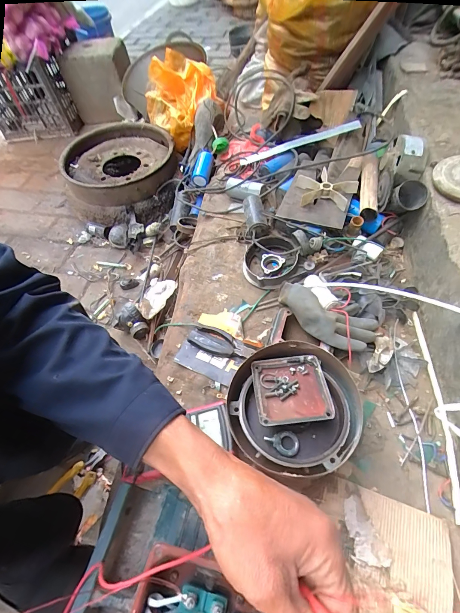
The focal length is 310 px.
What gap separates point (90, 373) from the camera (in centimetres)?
25.7

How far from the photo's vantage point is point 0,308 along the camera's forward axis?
0.899 feet

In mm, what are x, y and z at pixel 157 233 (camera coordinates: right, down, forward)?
(-249, -250, 1070)

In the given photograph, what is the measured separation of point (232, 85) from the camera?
164.2 centimetres

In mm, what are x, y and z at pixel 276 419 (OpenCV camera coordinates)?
(68, 167, 461)

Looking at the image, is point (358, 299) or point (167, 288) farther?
point (167, 288)

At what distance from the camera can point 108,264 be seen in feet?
3.438

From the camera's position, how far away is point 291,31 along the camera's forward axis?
105.4 cm

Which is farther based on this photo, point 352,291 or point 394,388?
point 352,291

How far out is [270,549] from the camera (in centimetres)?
19.2

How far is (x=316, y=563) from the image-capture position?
199mm

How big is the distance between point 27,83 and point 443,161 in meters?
1.853

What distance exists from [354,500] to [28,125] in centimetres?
209.2

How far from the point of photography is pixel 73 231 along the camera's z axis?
3.842 ft

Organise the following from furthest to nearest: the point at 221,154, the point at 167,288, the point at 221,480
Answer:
the point at 221,154 → the point at 167,288 → the point at 221,480

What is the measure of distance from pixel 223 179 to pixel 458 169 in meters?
0.584

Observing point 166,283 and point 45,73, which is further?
point 45,73

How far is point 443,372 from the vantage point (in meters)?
0.530

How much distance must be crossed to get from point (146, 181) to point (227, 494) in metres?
1.124

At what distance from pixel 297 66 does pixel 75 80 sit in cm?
115.4

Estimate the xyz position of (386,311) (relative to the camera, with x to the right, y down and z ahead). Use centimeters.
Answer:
(31.4, 1.0, 62.6)

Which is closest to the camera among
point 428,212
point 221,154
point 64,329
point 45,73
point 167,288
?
point 64,329

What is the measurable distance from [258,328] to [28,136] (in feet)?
5.854
